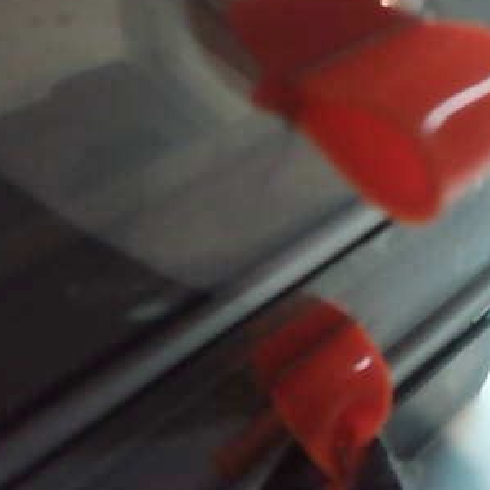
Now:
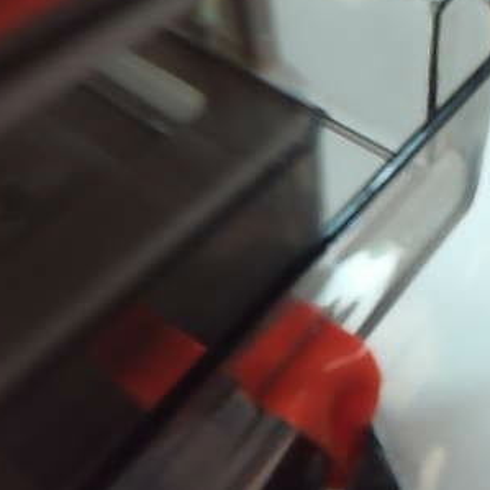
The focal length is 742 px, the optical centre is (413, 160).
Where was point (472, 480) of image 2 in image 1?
out of view
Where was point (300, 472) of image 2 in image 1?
on the gripper
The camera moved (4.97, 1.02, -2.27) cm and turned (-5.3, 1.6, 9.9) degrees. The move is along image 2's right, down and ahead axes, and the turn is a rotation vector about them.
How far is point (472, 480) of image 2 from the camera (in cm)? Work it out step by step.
In image 1: out of view, so can't triangulate
Depth by eye: about 16.2 cm
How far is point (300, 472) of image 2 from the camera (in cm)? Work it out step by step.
In image 1: it moves with the camera, so can't triangulate
Depth by eye: about 8.7 cm
